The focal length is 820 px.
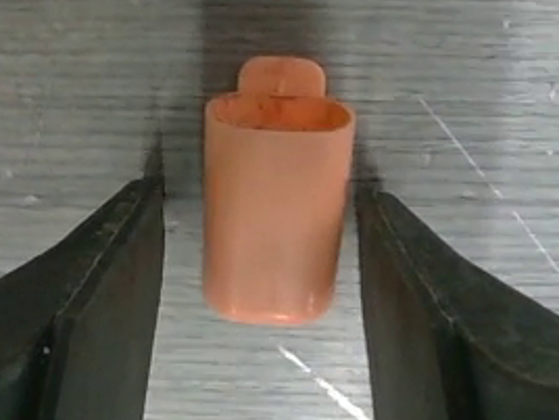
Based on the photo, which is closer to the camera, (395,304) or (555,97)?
(395,304)

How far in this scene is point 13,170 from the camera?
0.494 feet

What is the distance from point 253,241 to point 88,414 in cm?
5.0

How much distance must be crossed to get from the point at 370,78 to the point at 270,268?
3.6cm

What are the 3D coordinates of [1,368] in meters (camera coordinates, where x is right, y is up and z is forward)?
(-0.023, -0.013, 0.068)

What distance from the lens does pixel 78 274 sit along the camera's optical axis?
10.1cm

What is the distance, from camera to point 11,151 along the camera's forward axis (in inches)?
5.85

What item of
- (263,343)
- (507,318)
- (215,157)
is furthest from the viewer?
(263,343)

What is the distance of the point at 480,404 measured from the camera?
0.069 meters

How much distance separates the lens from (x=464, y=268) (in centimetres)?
10.5

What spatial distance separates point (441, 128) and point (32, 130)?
7.3 cm

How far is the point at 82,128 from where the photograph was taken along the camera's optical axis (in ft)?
0.477

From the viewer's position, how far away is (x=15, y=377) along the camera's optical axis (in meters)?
0.067

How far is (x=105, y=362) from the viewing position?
9.9 centimetres

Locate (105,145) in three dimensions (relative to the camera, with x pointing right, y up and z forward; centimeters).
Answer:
(-3.1, 1.2, 14.7)

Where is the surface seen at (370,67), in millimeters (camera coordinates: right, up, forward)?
(15, 24, 138)

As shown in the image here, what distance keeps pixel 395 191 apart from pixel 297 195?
2.8 centimetres

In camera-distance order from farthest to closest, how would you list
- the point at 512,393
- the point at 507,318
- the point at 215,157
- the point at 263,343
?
the point at 263,343 → the point at 215,157 → the point at 507,318 → the point at 512,393

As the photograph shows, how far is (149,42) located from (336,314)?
6.7 cm

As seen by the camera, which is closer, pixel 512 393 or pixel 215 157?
pixel 512 393

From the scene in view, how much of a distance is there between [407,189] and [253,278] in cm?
3.4

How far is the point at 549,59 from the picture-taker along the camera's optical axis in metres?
0.136

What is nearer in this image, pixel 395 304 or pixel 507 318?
pixel 507 318
